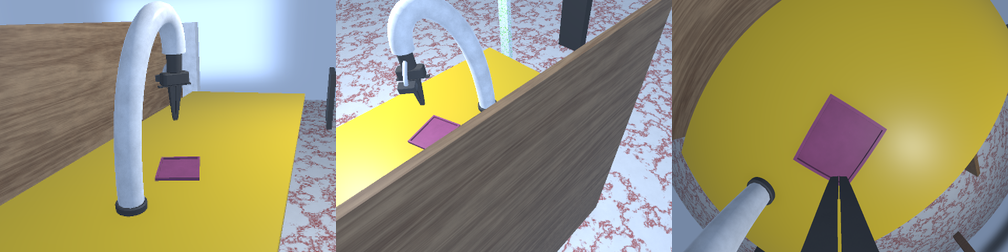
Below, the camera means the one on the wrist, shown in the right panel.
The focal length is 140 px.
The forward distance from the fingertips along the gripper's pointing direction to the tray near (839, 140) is 17.3 centimetres.
